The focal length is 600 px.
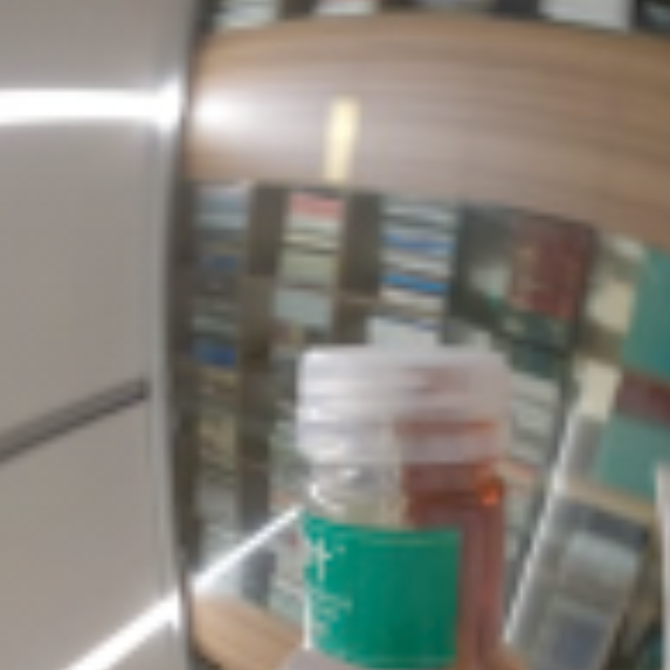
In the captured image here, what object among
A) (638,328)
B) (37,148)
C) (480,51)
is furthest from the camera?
(37,148)

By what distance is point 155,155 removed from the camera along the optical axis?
112.47 inches

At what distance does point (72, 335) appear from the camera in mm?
2748

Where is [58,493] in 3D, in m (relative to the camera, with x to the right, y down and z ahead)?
(-1.440, 0.724, 2.810)

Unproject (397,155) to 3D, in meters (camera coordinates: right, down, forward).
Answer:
(0.219, -0.709, 2.269)

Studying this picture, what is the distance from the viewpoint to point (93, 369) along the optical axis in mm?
2885

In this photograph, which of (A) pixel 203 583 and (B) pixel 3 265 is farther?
(A) pixel 203 583

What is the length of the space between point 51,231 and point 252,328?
1074 mm

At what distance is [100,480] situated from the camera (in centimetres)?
301.9

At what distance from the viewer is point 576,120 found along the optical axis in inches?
73.88

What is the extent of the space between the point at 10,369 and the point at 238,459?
125.5cm

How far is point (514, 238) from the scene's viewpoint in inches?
82.01

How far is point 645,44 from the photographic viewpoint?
1684mm

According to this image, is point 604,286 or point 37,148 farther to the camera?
point 37,148

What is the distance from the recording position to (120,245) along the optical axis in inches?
113.04

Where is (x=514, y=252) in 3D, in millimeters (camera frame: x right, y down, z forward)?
(623, -318, 2091)

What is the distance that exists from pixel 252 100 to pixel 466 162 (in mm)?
1059

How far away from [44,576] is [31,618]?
25.5 cm

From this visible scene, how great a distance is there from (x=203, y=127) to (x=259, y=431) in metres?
1.524

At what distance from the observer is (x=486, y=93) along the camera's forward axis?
2028 mm

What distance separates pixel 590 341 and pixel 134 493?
253.3 centimetres

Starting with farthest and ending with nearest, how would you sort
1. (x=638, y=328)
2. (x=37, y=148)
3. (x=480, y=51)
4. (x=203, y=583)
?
(x=203, y=583) → (x=37, y=148) → (x=480, y=51) → (x=638, y=328)

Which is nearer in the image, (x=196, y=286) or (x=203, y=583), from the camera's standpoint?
(x=196, y=286)
